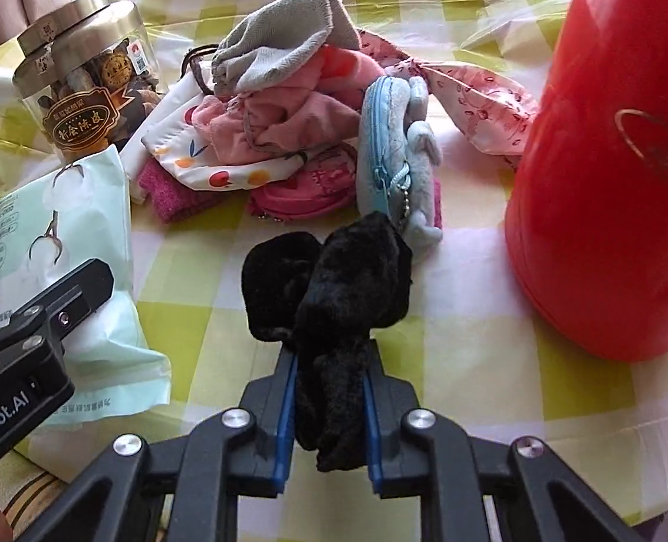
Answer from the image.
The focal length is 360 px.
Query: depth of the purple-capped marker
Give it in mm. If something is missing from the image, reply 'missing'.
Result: missing
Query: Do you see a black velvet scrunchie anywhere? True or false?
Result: True
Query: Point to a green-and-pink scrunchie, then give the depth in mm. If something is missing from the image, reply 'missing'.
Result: missing
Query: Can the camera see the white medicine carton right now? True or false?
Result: False
